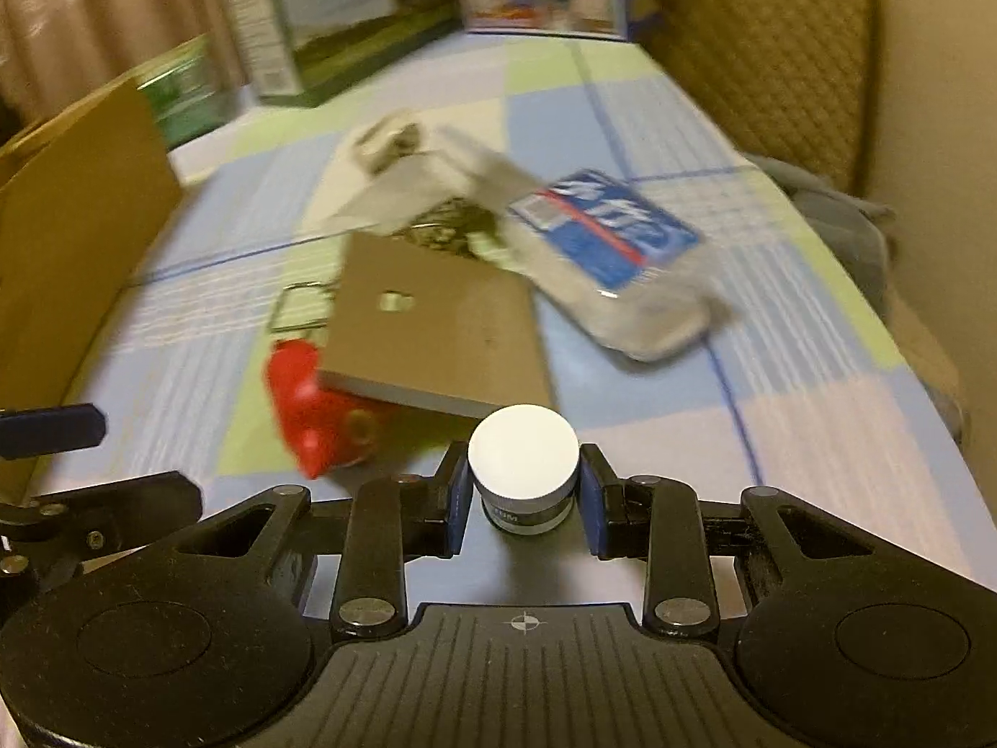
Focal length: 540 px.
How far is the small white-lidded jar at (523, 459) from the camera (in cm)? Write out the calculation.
Actual span: about 3.4 cm
Edge pixels: (523, 404), (523, 534)
Apparent span = 534 - 404 = 130 px
Distance = focal length * actual span / apparent span = 540 * 3.4 / 130 = 14.1 cm
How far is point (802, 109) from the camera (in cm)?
66.4
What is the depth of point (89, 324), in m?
0.287
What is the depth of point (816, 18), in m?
0.575
